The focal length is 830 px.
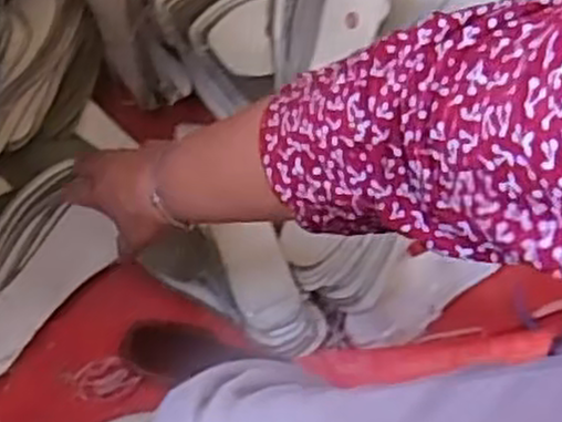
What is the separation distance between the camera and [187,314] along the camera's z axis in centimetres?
75.9

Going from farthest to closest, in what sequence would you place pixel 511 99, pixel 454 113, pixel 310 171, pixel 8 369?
pixel 8 369, pixel 310 171, pixel 454 113, pixel 511 99

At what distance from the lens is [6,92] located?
73.8 centimetres

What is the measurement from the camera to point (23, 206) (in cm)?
71.9

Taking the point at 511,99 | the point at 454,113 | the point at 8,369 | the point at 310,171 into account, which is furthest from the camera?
the point at 8,369

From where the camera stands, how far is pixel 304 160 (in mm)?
444

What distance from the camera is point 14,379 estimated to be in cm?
71.4

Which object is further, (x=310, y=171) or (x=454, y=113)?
(x=310, y=171)

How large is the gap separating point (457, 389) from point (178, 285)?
0.457 meters

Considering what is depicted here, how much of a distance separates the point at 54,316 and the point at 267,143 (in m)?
0.357

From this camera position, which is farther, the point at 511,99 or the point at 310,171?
the point at 310,171

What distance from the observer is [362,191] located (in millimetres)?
427

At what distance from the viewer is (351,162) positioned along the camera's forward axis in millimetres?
420

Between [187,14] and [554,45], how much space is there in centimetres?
51.9

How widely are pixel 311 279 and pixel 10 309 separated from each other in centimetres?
26.8

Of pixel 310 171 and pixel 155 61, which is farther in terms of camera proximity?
pixel 155 61

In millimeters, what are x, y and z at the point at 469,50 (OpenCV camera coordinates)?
(77, -67, 361)

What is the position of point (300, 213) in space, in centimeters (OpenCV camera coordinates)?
(1.0, 0.1, 46.9)

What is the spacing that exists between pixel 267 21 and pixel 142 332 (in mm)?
318

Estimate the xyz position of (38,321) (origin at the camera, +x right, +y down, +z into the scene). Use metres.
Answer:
(-0.215, 0.099, 0.718)

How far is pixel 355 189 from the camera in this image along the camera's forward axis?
430 mm

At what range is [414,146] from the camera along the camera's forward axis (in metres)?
0.381

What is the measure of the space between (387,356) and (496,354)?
0.289 feet
